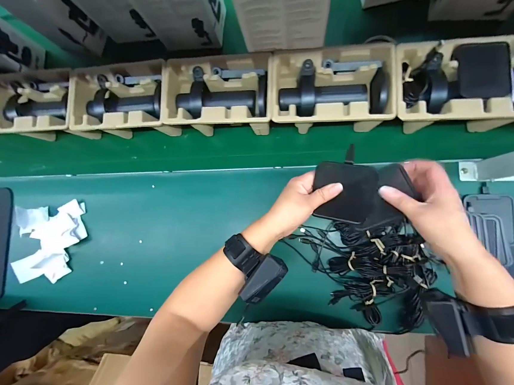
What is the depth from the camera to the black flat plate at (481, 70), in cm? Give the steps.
Edge pixels: (451, 58), (510, 58)
True size across the view ≈ 10.3 cm
Apparent size = 510 - 451 = 59 px
Focal length ≈ 230 px
Distance = focal length · true size / apparent size = 230 · 10.3 / 59 = 40.2 cm
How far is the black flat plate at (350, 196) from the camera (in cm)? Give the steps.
Edge pixels: (312, 189), (377, 189)
True size across the view ≈ 9.3 cm
Apparent size = 377 - 312 = 65 px
Distance = focal length · true size / apparent size = 230 · 9.3 / 65 = 32.9 cm
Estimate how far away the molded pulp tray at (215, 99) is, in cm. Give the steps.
Edge pixels: (163, 100), (268, 100)
True size across the view ≈ 23.6 cm
Apparent size = 268 - 163 = 105 px
Distance = focal length · true size / apparent size = 230 · 23.6 / 105 = 51.7 cm
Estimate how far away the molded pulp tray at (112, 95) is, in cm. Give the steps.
Edge pixels: (69, 95), (160, 95)
True size across the view ≈ 21.6 cm
Apparent size = 160 - 69 = 91 px
Distance = focal length · true size / apparent size = 230 · 21.6 / 91 = 54.6 cm
